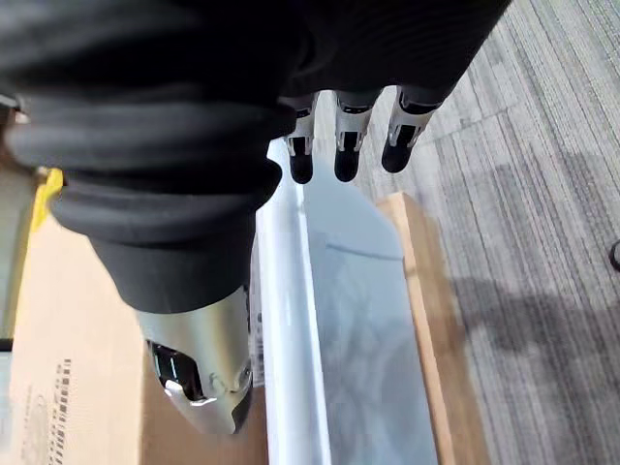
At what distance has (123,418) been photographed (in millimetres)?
129

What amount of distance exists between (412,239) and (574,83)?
1.291 ft

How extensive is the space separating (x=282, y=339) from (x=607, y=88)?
0.676 metres

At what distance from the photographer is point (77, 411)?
0.545ft

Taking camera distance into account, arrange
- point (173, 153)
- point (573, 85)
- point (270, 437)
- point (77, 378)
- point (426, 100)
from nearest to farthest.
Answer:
point (173, 153), point (426, 100), point (270, 437), point (77, 378), point (573, 85)

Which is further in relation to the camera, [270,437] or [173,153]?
[270,437]

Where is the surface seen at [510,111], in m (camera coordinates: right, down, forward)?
(0.389, -0.246, 0.552)

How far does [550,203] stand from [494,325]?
0.224m

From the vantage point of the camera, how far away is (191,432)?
0.132m

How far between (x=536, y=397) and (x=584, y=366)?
8.4 cm

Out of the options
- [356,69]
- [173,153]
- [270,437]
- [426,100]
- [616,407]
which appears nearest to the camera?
[173,153]

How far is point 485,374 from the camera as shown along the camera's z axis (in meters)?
0.502

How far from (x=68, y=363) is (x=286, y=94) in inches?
8.61

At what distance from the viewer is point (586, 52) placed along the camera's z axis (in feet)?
1.625

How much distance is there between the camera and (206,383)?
0.210 ft

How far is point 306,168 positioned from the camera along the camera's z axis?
15.0 cm

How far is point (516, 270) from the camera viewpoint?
50.3 centimetres

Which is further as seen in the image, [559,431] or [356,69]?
[559,431]

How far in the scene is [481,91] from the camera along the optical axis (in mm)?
587

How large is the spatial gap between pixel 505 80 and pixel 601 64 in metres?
0.142

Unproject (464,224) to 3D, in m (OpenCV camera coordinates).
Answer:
(0.309, -0.036, 0.564)

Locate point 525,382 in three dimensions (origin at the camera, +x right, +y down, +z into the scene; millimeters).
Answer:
(357, 223, 470)

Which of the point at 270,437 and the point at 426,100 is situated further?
the point at 270,437
